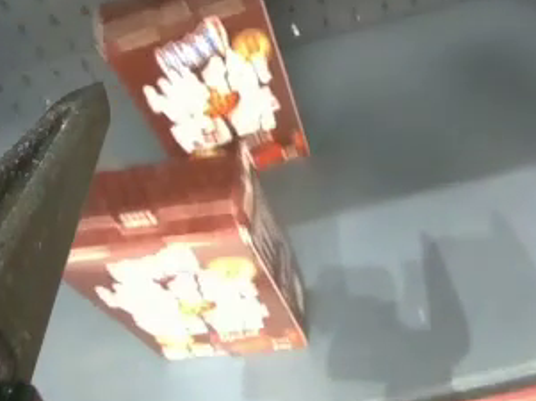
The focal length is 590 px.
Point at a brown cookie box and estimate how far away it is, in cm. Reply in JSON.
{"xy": [187, 40], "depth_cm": 32.2}
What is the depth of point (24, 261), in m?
0.085
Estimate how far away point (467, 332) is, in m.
0.343
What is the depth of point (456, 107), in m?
0.436
